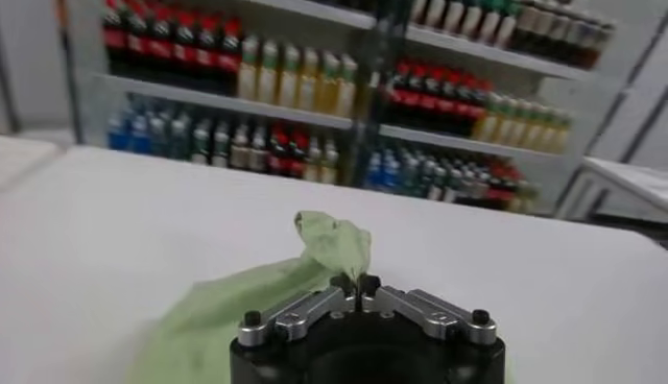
Q: Given the point at <254, 182> and the point at <23, 306>, return the one farther from the camera.
A: point at <254, 182>
Q: Along the viewing direction, how far away is the point at <37, 149>, in meters? Digits only.
A: 0.530
Q: How big is the depth gap between the point at <602, 183> and the point at <46, 329>, in meters? Digits only.
A: 1.026
Q: How far does the camera sit from the point at <446, 81>, in meters? Digits only.
A: 1.353
Q: Tell me the distance from the camera to the point at <311, 111>. (Unit: meters) Digits only.
A: 1.310
